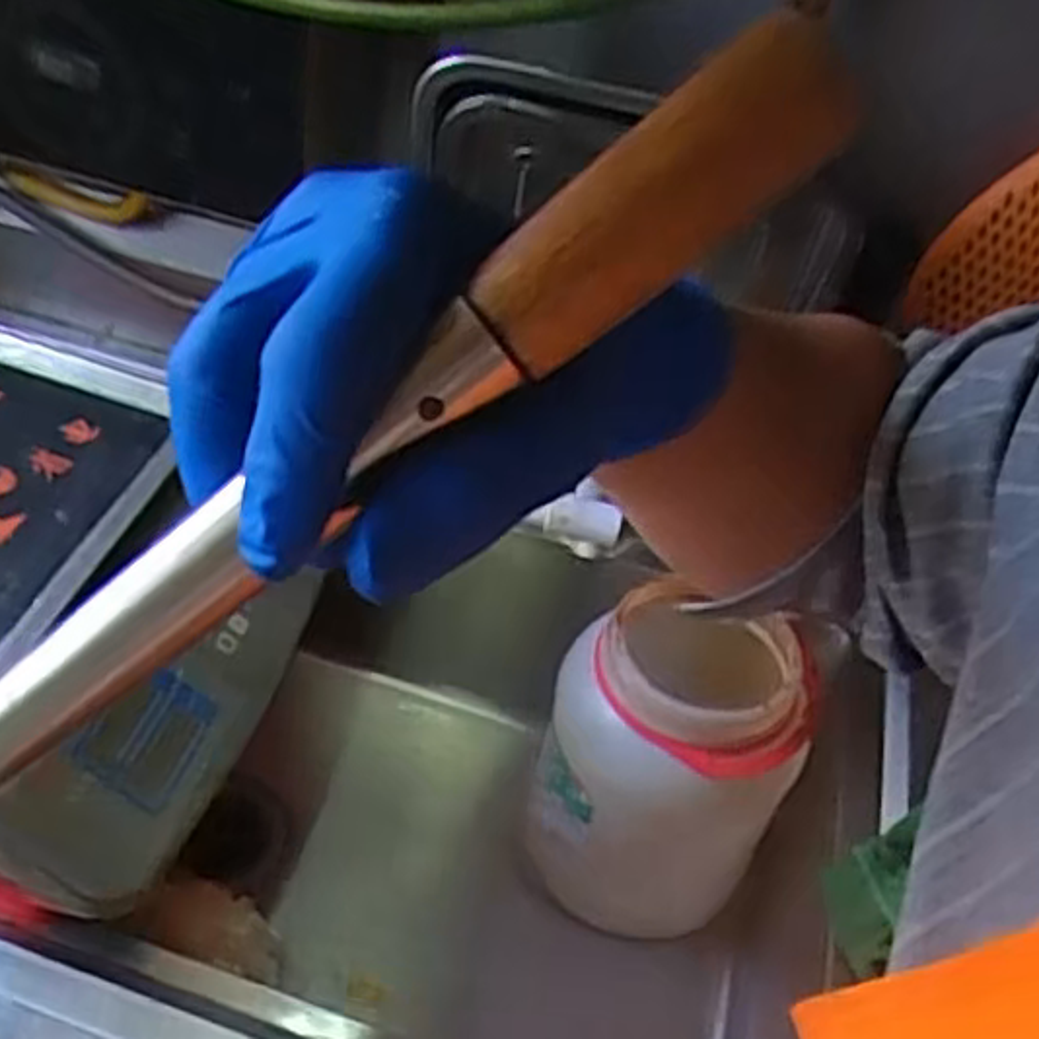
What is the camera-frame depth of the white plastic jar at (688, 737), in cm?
88.2
